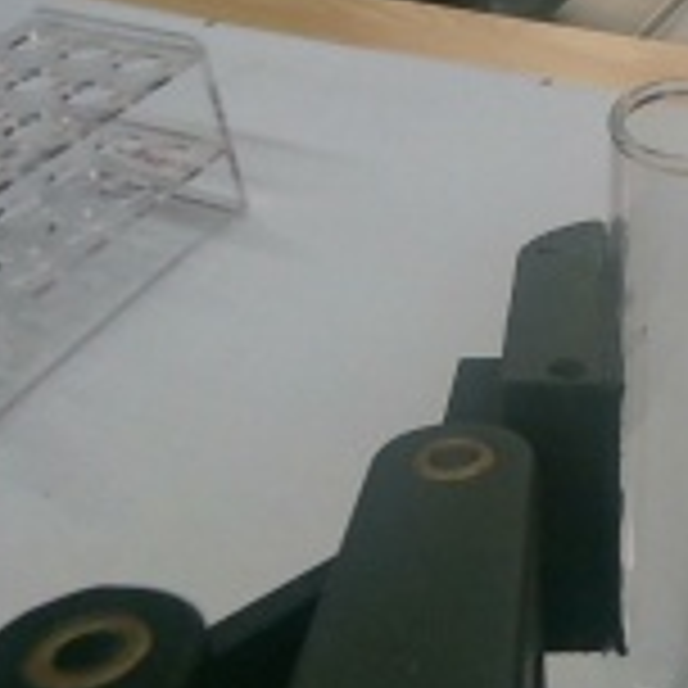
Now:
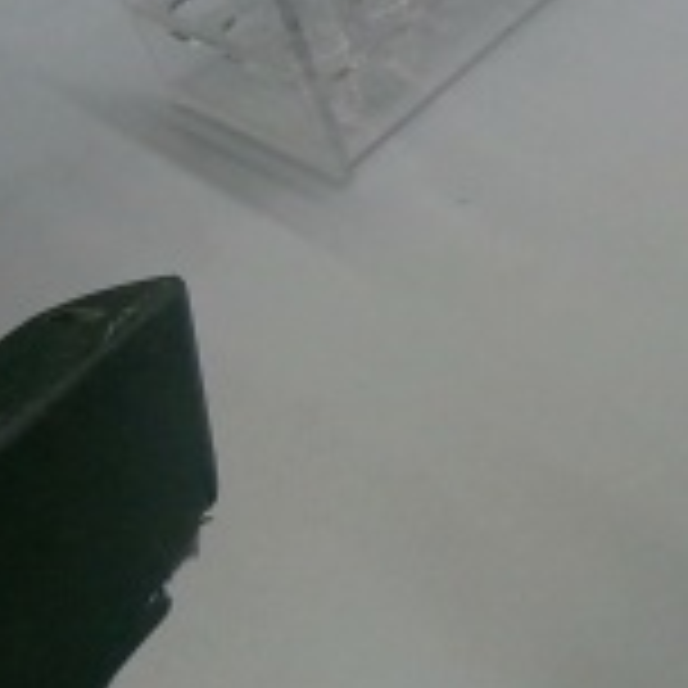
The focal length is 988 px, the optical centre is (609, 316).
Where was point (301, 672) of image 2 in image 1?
out of view
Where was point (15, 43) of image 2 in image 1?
out of view
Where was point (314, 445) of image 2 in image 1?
out of view
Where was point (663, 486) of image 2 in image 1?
out of view
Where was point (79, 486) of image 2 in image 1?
on the gripper
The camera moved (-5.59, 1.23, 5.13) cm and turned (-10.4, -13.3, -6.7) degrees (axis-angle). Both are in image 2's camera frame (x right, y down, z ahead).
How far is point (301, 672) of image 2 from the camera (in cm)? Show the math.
Match in image 1: out of view, so can't triangulate
Estimated depth ~ 18.7 cm
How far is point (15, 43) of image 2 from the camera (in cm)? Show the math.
Match in image 1: out of view, so can't triangulate
Estimated depth ~ 34.0 cm
